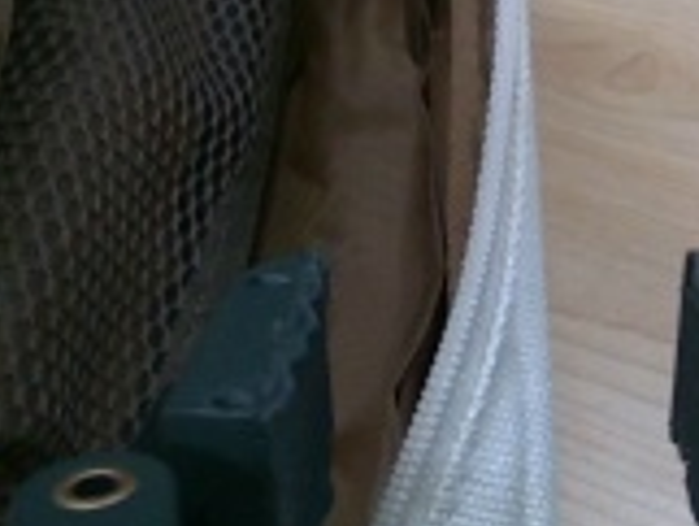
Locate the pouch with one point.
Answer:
(162, 76)

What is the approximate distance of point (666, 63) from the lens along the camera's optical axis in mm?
231

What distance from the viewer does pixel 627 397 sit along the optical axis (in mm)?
191

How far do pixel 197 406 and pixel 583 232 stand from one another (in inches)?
6.02

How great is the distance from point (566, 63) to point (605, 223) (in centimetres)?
4.9

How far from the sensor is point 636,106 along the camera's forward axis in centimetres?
22.6

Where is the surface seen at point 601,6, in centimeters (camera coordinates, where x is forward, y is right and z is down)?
(24.4, 6.7, -6.7)

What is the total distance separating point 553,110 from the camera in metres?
0.23

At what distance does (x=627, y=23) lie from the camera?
0.24 meters

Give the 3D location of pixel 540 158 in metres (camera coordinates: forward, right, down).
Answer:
(0.224, 0.046, -0.025)

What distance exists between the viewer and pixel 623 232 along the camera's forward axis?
210 millimetres

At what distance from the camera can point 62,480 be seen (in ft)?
0.23

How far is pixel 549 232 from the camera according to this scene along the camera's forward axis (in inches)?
8.40
